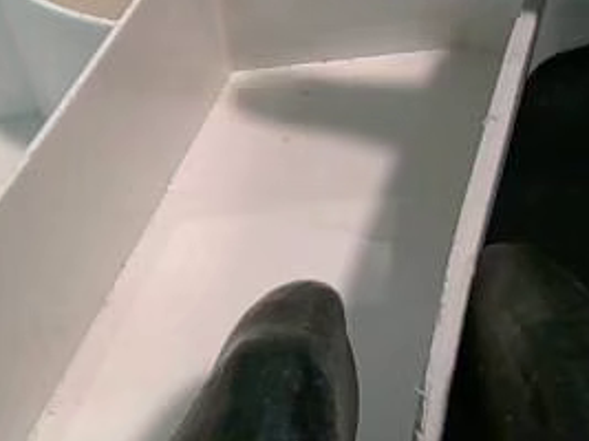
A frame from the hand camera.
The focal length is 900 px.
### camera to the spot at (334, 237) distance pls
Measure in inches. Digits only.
6

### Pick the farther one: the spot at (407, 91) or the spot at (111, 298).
spot at (407, 91)

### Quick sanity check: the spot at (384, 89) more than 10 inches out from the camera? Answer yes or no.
no

